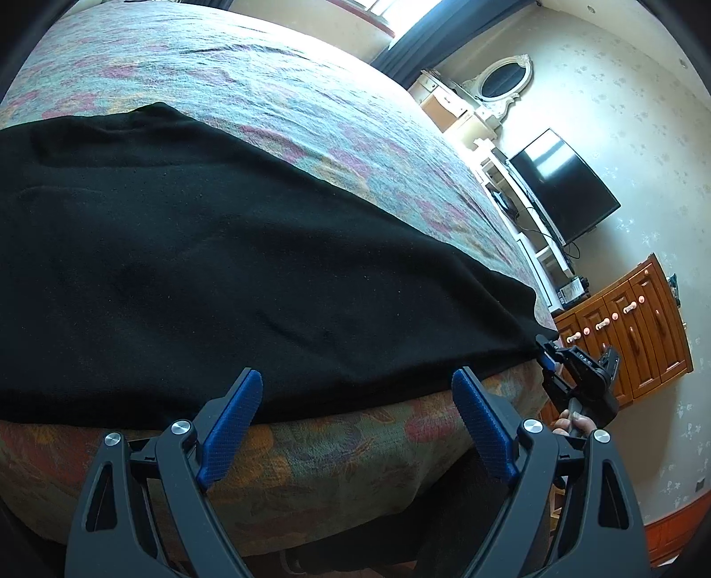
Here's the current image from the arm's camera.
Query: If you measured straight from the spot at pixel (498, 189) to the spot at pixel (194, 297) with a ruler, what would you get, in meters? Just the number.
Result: 2.135
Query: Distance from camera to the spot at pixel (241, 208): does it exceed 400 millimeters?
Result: no
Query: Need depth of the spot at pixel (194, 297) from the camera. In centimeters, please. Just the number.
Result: 13.9
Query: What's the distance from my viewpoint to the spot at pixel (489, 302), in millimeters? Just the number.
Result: 328
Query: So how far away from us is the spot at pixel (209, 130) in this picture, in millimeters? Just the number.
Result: 192
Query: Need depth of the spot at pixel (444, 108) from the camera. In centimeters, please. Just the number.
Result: 200.9
